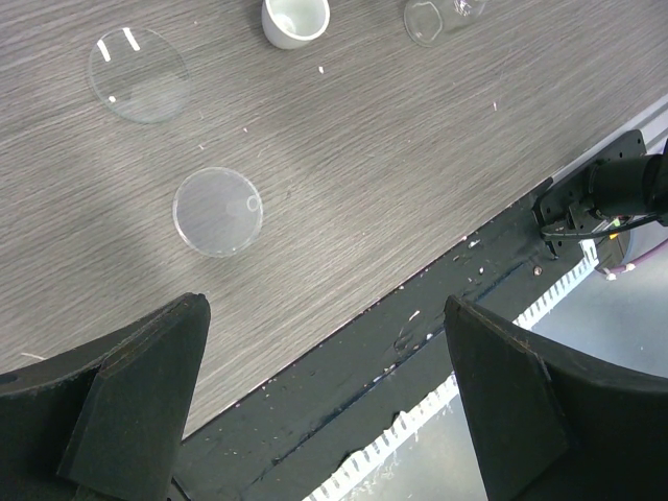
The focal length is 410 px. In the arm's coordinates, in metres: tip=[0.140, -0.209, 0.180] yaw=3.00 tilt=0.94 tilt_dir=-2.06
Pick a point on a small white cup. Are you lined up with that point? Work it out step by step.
Small white cup: pixel (293, 23)
Going straight down, the gripper lands at: (231, 275)
Offset right in the picture ≈ 0.041 m
Offset up in the picture ≈ 0.185 m
Picture right, in the arm's axes = (cos(yaw), sin(yaw)) = (cos(3.00), sin(3.00)) = (-0.990, 0.141)
Picture up, in the arm's axes = (-sin(yaw), cos(yaw)) = (-0.141, -0.990)
Move = offset right × picture right + offset up × picture up = 0.041 × (-0.990, 0.141) + 0.185 × (-0.141, -0.990) = (-0.067, -0.177) m
New position = tip + move = (0.140, -0.209) + (-0.067, -0.177) = (0.073, -0.386) m
Distance to move = √((-0.067)² + (-0.177)²) = 0.189 m
Lined up (within 0.02 m)? 0.189 ≥ 0.02, so no
